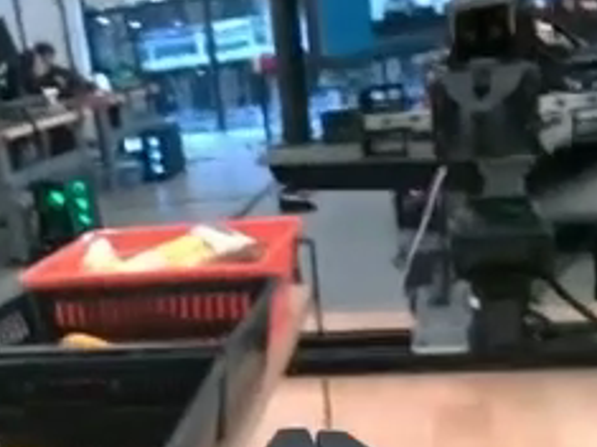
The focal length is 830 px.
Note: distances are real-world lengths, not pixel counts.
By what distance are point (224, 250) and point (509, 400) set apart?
0.33m

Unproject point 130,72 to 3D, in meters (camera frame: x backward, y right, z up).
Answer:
(-5.159, -1.049, 0.926)

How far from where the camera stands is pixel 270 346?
1.443 feet

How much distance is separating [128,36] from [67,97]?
20.99 inches

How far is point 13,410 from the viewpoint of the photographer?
347 millimetres

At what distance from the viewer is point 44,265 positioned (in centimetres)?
49.6

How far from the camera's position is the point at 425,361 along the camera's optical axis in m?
0.78

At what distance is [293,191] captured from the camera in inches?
54.19

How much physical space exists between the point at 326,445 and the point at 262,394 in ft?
1.10

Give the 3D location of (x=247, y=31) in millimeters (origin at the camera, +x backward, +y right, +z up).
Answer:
(-5161, -324, 1155)

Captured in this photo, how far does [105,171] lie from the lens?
5150 millimetres

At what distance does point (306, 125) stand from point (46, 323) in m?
0.89

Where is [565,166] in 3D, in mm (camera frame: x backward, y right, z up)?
(-1234, 380, 79)

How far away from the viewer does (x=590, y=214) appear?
1013 millimetres

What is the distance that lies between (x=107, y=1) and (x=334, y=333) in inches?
187.39

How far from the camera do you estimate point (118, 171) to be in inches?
203.10

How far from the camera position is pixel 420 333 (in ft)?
2.68
